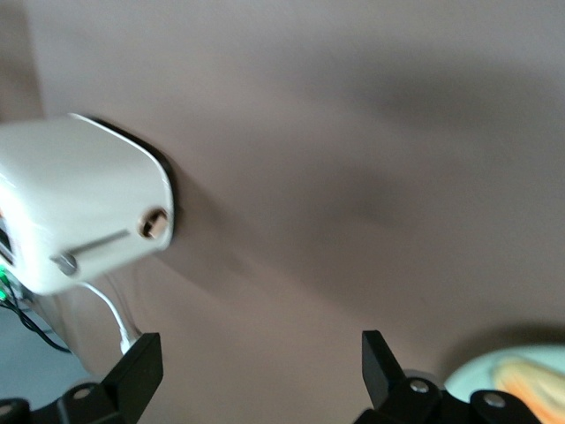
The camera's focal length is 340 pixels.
**Question:** What's the end-effector-frame vertical offset between the gripper's line and the button at x=155, y=223? (Unit: cm)
**Answer:** Up by 1.1 cm

**Question:** What's the left-right separation from the fingertips to the button at x=155, y=223? (Unit: cm)
**Answer:** Left by 14.0 cm

**Question:** Give the along-axis distance from the fingertip plane to the button at x=155, y=223. (Unit: cm)
**Answer:** 23.3 cm

